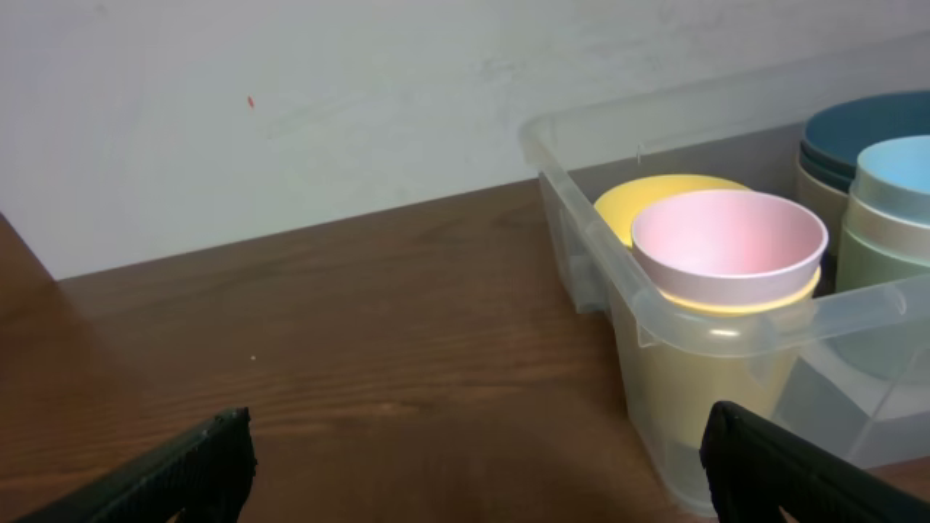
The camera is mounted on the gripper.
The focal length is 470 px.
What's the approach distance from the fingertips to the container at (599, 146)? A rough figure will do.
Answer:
31 cm
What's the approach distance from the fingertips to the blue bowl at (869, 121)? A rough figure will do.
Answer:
30 cm
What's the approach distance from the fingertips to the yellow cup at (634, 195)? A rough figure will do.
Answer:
31 cm
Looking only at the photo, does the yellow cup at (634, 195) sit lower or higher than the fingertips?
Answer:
Higher
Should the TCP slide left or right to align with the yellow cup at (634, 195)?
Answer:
Right
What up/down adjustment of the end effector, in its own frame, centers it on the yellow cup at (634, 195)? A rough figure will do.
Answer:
Down by 5 cm
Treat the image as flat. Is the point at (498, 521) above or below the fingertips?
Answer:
Below
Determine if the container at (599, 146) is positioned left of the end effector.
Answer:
No
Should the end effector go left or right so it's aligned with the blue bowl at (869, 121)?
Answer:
Right
